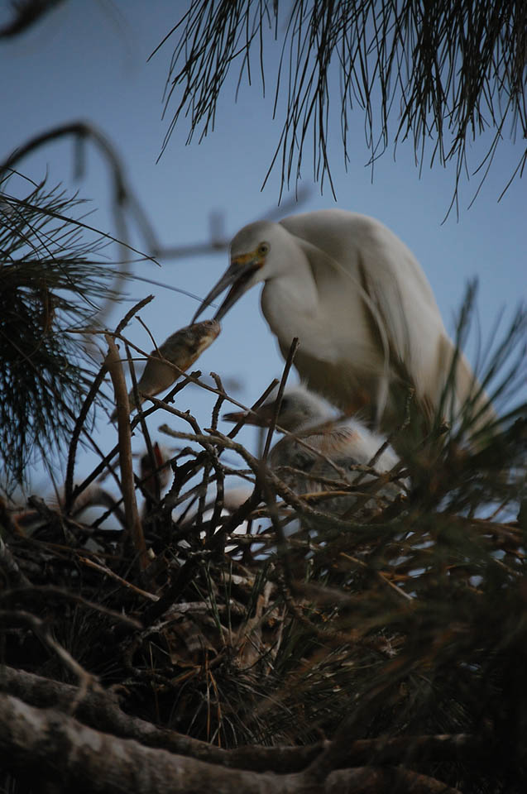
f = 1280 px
What's the camera depth reading for the adult white bird at pixel [350, 313] in cm?
149.7 centimetres.

the depth at the spot at pixel [440, 34] in cm?
99.6 centimetres.

Estimate the distance that separates the spot at pixel [18, 398] and the adult white bird at pixel [350, 313]. Report lengths in cm.
50.5 centimetres.

What distance separates the spot at pixel [177, 624] from the camera in cm?
97.3 centimetres.

